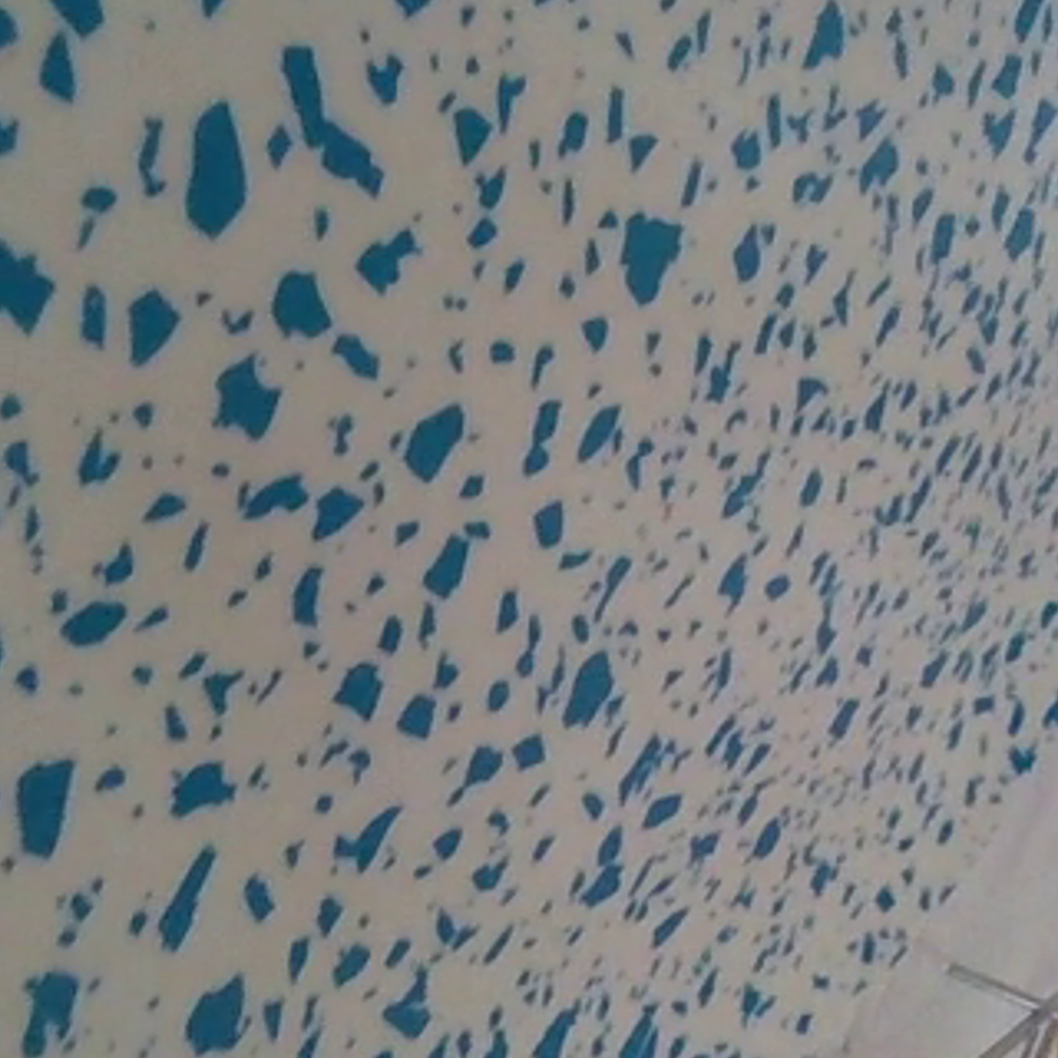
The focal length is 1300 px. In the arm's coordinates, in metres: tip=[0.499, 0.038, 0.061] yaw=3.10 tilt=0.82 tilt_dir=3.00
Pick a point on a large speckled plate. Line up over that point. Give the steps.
Large speckled plate: pixel (464, 471)
Where the gripper would land: (318, 829)
Offset right in the picture ≈ 0.020 m
Offset up in the picture ≈ 0.026 m
Picture right, in the arm's axes = (cos(yaw), sin(yaw)) = (cos(3.10), sin(3.10)) = (-0.999, 0.042)
Picture up, in the arm's axes = (-sin(yaw), cos(yaw)) = (-0.042, -0.999)
Move = offset right · picture right + offset up · picture up = 0.020 · (-0.999, 0.042) + 0.026 · (-0.042, -0.999) = (-0.021, -0.025) m
New position = tip + move = (0.499, 0.038) + (-0.021, -0.025) = (0.478, 0.013) m
Distance to move = √((-0.021)² + (-0.025)²) = 0.033 m
Lined up before the move (within 0.02 m)? 0.033 ≥ 0.02, so no
